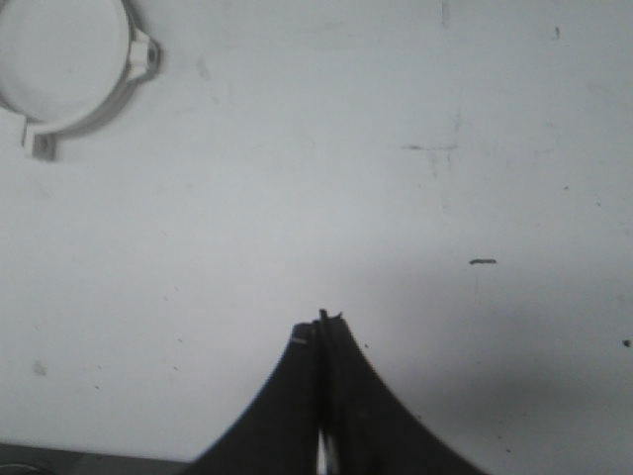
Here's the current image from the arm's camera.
[request] Camera distance of point <154, 120>? Measure in cm. Return JSON.
[reply] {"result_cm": 32.5}
[request] How far does the camera sit from point <448, 246>? Measure in cm. Return JSON.
[reply] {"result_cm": 29.8}
[request] I'd like the distance from the camera to point <290, 131>. Measure in cm. Return JSON.
[reply] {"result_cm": 31.4}
